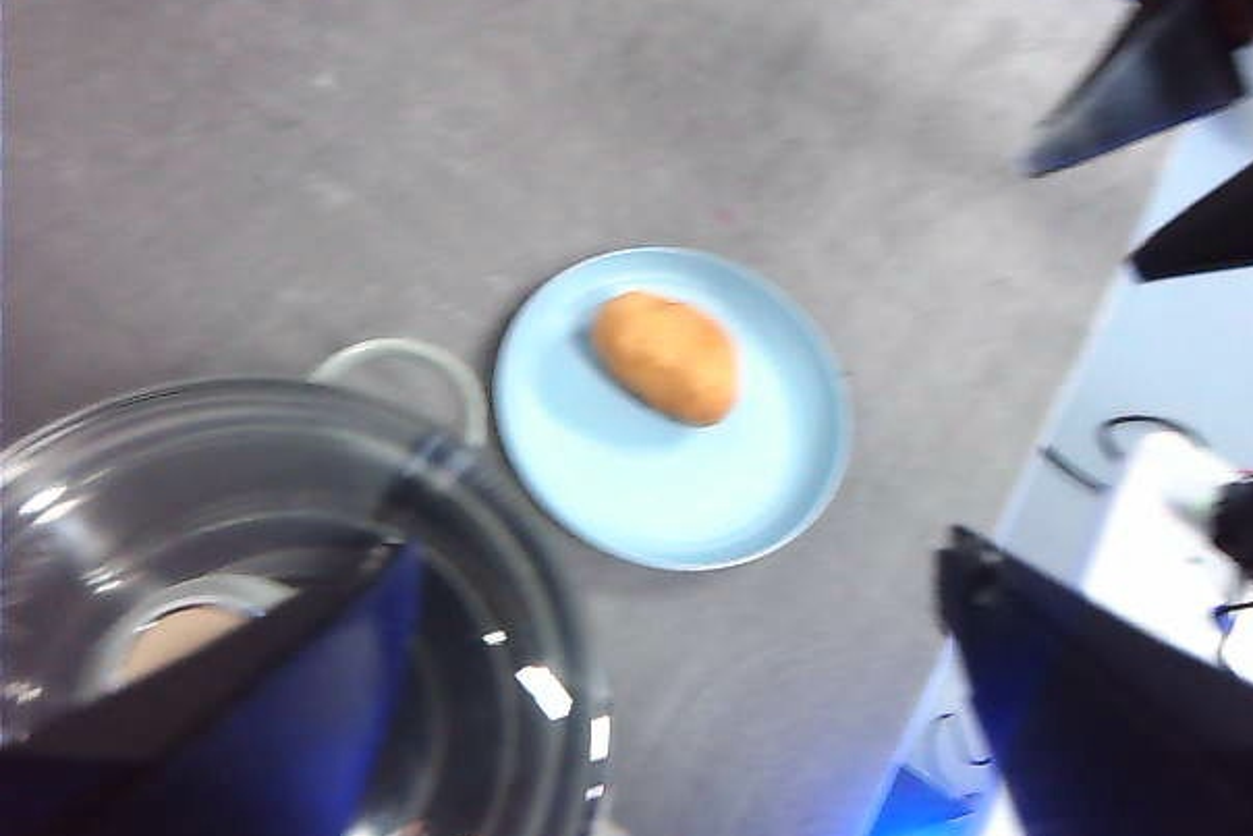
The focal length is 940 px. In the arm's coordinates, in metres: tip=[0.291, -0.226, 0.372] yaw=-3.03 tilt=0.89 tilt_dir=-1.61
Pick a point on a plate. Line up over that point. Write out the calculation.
Plate: pixel (664, 474)
Where the gripper would land: (542, 805)
Error right in the image ≈ 0.056 m
Error up in the image ≈ 0.167 m
Image right, in the arm's axes = (cos(yaw), sin(yaw)) = (cos(-3.03), sin(-3.03)) = (-0.994, -0.111)
Image up, in the arm's axes = (-sin(yaw), cos(yaw)) = (0.111, -0.994)
Move = error right × image right + error up × image up = 0.056 × (-0.994, -0.111) + 0.167 × (0.111, -0.994) = (-0.037, -0.172) m
Target = tip + move = (0.291, -0.226) + (-0.037, -0.172) = (0.254, -0.398) m
Distance to move = √((-0.037)² + (-0.172)²) = 0.176 m
Lined up already (within 0.02 m)? 0.176 ≥ 0.02, so no
